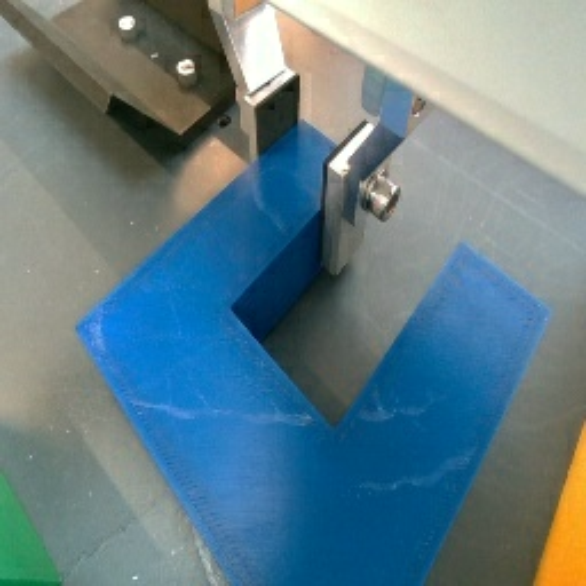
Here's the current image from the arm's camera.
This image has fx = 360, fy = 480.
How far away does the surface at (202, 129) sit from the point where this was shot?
Somewhere near 18.2 centimeters.

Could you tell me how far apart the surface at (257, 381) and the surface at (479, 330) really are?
Estimated: 6.8 centimeters.

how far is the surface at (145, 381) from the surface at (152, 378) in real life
Estimated: 0.2 centimeters.

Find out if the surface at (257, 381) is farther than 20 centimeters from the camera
no

